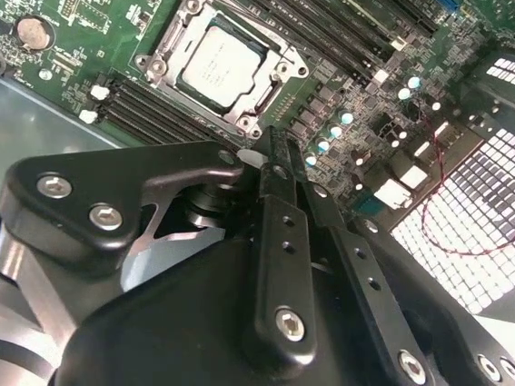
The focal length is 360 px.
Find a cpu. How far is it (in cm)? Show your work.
Location: (222, 66)
Edge pixels: (195, 51), (251, 86)
Apparent size = √((251 - 195)² + (86 - 51)²) = 66 px
Physical size ≈ 4.4 cm
Distance = focal length · physical size / apparent size = 360 · 4.4 / 66 = 24.0 cm
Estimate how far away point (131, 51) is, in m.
0.247
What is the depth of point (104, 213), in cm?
7.1
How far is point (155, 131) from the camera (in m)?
0.270
